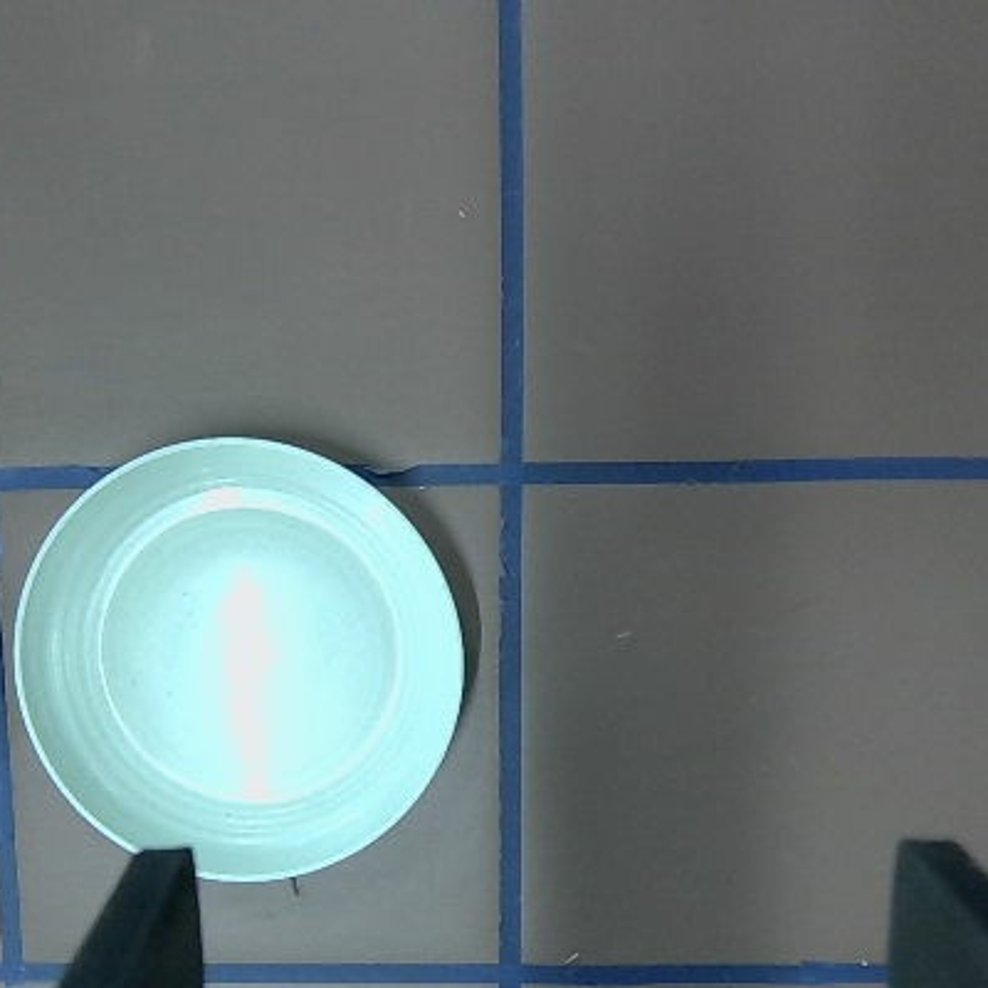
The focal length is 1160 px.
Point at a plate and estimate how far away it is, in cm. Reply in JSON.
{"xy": [238, 631], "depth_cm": 52.3}
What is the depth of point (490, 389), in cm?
51.0
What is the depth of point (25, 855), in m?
0.546
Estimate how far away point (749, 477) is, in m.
0.513
